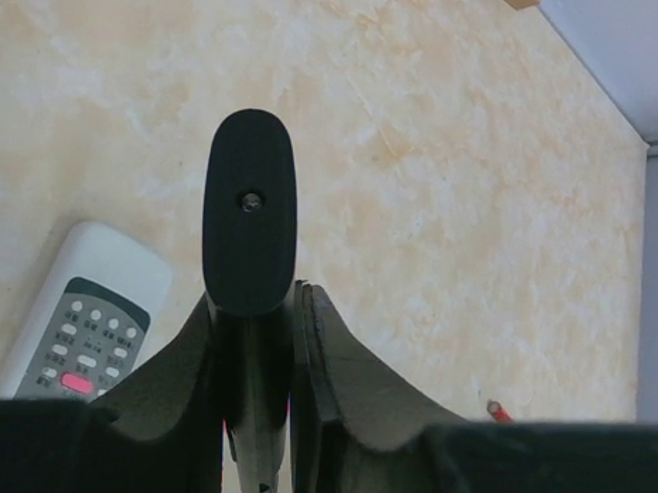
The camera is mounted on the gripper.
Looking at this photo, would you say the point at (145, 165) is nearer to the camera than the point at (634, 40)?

Yes.

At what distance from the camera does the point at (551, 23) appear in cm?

69.5 cm.

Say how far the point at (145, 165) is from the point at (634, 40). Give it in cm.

64.0 cm.

